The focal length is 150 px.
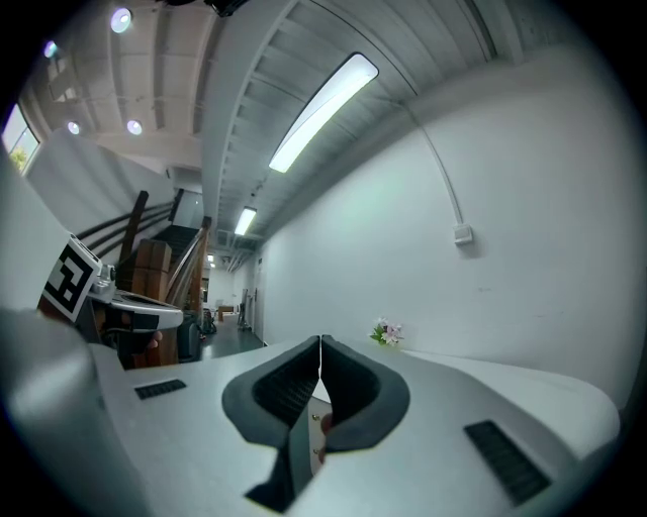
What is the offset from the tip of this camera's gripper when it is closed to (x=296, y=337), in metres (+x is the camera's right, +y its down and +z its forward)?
(-0.314, 0.844, 1.529)

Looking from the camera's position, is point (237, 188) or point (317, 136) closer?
point (317, 136)

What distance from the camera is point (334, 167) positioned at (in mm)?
1528

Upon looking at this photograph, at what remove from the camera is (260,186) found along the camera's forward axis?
1.991m

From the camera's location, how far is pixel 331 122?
1118 millimetres

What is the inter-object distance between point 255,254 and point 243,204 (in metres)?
1.731

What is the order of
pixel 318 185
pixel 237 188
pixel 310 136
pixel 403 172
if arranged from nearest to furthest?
pixel 403 172, pixel 310 136, pixel 318 185, pixel 237 188

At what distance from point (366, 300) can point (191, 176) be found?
5.626 metres

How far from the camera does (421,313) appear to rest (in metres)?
0.691

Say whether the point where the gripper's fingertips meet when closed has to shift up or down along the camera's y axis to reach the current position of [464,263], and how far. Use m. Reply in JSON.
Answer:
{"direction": "up", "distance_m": 0.040}

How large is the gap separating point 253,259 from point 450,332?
167.80 inches

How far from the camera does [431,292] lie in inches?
26.33

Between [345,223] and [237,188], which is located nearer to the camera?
[345,223]

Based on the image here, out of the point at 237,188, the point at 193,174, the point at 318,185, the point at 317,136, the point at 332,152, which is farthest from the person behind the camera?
the point at 193,174

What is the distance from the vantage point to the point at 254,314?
325.3cm

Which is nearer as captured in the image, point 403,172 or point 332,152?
point 403,172

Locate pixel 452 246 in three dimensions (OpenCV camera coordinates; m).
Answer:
(0.620, -0.065, 0.613)

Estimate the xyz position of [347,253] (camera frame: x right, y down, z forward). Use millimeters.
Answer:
(179, -49, 1196)

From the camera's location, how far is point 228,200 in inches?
88.74

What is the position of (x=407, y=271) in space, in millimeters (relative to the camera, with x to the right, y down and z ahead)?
(465, 61, 789)

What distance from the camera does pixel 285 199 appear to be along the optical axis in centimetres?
233.2

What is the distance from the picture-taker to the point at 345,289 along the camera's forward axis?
1157 mm

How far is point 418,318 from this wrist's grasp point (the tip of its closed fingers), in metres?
0.811

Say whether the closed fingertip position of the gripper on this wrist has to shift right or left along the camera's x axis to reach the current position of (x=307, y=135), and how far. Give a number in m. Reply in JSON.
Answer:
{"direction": "left", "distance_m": 0.119}

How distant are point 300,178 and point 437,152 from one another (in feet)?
5.311

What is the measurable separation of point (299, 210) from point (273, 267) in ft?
3.622

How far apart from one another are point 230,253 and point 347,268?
13.886 feet
